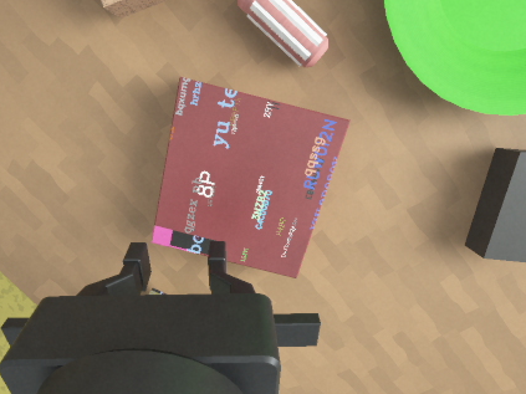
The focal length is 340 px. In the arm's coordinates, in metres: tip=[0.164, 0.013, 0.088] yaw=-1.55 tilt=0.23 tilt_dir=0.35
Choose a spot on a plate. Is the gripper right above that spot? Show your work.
Plate: at (511, 9)
Spot straight below the gripper: (190, 235)
Error right in the image ≈ 0.169 m
Error up in the image ≈ 0.120 m
Image right, in the arm's axes = (cos(yaw), sin(yaw)) = (cos(-1.55), sin(-1.55)) = (0.021, -1.000)
Image up, in the arm's axes = (-sin(yaw), cos(yaw)) = (1.000, 0.021)
Move = error right × image right + error up × image up = 0.169 × (0.021, -1.000) + 0.120 × (1.000, 0.021) = (0.124, -0.166) m
New position = tip + move = (0.164, 0.013) + (0.124, -0.166) = (0.288, -0.153) m
Length of the move = √(0.124² + (-0.166)²) = 0.207 m
Lined up (within 0.02 m)? 0.207 ≥ 0.02, so no
